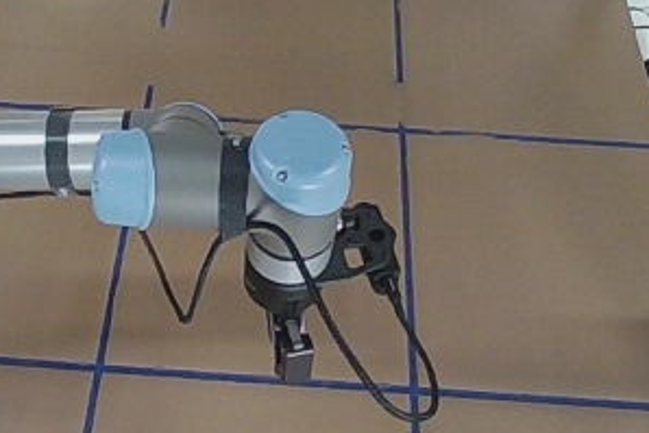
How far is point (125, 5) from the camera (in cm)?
139.0
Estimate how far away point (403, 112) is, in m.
1.261
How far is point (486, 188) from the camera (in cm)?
118.2
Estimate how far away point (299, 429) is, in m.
0.981
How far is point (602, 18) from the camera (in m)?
1.373
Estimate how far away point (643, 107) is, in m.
1.266
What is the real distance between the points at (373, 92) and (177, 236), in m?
0.394
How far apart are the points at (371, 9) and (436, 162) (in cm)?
32.5
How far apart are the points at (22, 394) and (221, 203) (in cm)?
55.6
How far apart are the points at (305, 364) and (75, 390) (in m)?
0.393
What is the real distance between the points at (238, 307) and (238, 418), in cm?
14.5
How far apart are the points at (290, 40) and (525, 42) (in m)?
0.394
